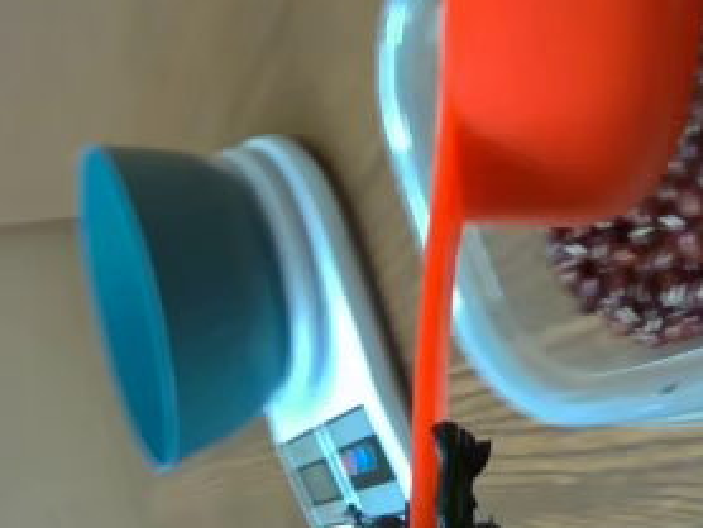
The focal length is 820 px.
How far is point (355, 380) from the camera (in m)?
0.387
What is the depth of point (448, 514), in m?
0.081
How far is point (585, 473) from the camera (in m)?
0.288
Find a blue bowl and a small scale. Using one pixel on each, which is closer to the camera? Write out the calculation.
Blue bowl: pixel (180, 264), depth ≈ 35.1 cm
Small scale: pixel (340, 405), depth ≈ 40.7 cm
Depths: 35.1 < 40.7
Closer: blue bowl
